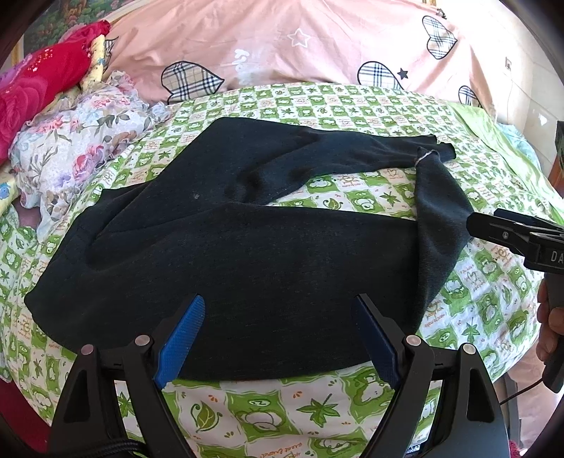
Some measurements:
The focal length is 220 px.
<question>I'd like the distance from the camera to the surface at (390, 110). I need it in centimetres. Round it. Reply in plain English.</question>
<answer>The surface at (390, 110) has a depth from the camera of 44 centimetres.</answer>
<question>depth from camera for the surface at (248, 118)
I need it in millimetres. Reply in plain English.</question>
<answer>From the lens, the surface at (248, 118) is about 273 millimetres away.</answer>
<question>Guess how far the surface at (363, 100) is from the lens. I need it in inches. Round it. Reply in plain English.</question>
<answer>Along the camera's viewing axis, the surface at (363, 100) is 18 inches out.</answer>
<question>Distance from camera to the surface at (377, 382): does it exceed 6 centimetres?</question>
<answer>yes</answer>
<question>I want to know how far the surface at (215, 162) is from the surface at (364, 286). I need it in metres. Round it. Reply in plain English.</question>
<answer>Going straight from the surface at (215, 162) to the surface at (364, 286) covers 0.21 metres.</answer>
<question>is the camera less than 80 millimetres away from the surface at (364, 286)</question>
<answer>no</answer>
